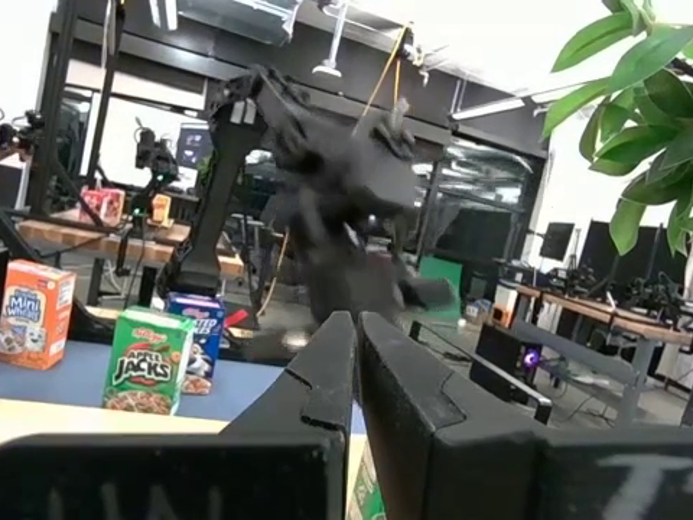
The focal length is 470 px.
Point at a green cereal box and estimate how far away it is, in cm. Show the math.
Location: (153, 334)
Endpoints: (111, 355), (185, 369)
Apparent span = √((185 − 111)² + (369 − 355)²) = 75 px
True span ≈ 7.7 cm
Distance from the camera = focal length × true span ÷ apparent span = 470 × 7.7 ÷ 75 = 48.3 cm
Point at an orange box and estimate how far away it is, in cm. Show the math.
Location: (38, 283)
Endpoints: (27, 367), (43, 264)
Apparent span = √((43 − 27)² + (367 − 264)²) = 104 px
True span ≈ 12.8 cm
Distance from the camera = focal length × true span ÷ apparent span = 470 × 12.8 ÷ 104 = 57.8 cm
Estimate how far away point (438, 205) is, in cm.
527.7
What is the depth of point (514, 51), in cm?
442.4
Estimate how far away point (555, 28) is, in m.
3.907
